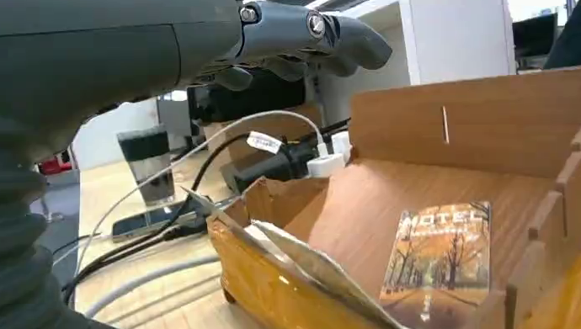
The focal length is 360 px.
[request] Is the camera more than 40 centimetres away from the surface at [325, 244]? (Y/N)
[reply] N
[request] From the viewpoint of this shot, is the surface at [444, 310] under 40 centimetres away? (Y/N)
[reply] Y
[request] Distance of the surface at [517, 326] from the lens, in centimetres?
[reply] That's 11.9 centimetres.
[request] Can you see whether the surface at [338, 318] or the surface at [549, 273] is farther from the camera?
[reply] I'd go with the surface at [338, 318].
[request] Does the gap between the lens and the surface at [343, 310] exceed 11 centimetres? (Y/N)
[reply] Y
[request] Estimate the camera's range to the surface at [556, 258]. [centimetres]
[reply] The depth is 13.1 centimetres.
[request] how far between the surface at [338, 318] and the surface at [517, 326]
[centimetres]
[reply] It's about 6.5 centimetres.
